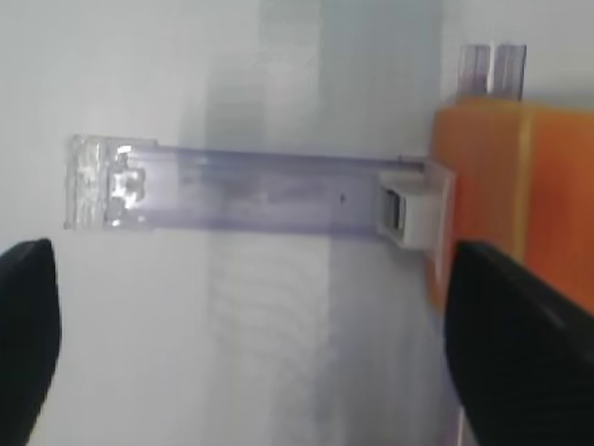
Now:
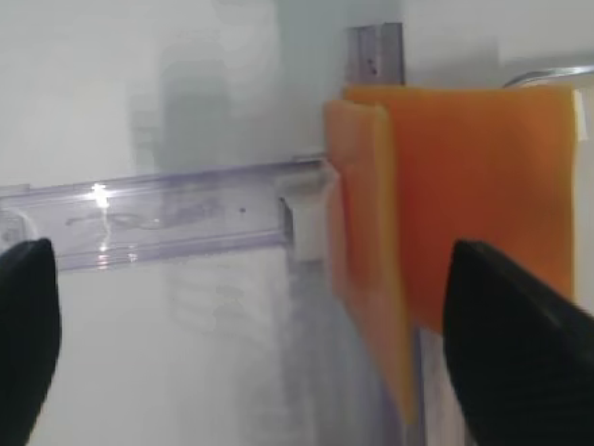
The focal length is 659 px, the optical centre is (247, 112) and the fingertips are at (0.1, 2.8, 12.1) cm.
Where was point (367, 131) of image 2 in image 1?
[512, 128]
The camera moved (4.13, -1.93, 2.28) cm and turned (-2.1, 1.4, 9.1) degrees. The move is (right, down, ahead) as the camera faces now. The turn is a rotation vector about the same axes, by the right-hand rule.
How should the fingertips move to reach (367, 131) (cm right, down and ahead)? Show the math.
In image 1: (512, 128)
Lens distortion: small
Corrected for the turn = (512, 128) rotated by (2.1, -1.4, -9.1) degrees = (491, 63)
Disparity in x = 491 − 367 = 124 px
Pixels from centre = 491 − 247 = 244 px
Depth = (focal length × move right − pixels from centre × move ahead) / disparity = (659 × 4.13 − 244 × 2.28) / 124 = (2721.67 − 556.32) / 124 = 2165.35 / 124 = 17.5 cm
Right of the camera = (x − centre x) × depth / focal length = (367 − 247) × 17.5 / 659 = 3.2 cm
Down from the camera = (y − centre y) × depth / focal length = (131 − 112) × 17.5 / 659 = 0.5 cm
From the fingertips = (right, down, depth) − fingertips = (3.2, 0.5, 17.5) − (0.1, 2.8, 12.1) = (3.1, -2.3, 5.4) cm
If I closed now, would that point be between the fingertips? no
